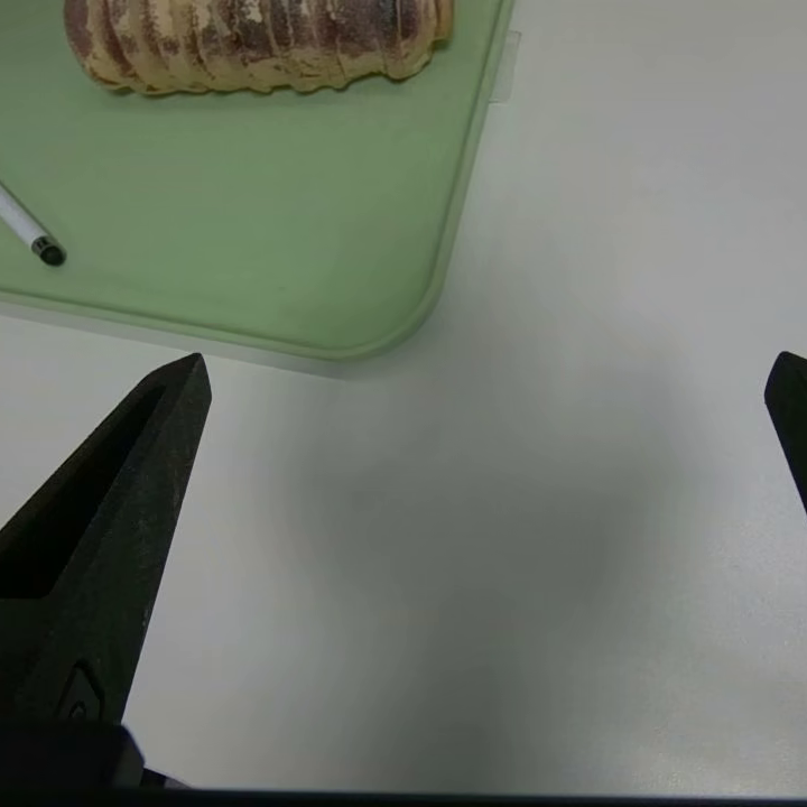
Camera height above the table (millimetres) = 228
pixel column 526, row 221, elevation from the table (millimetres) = 0
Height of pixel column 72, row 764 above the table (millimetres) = 176
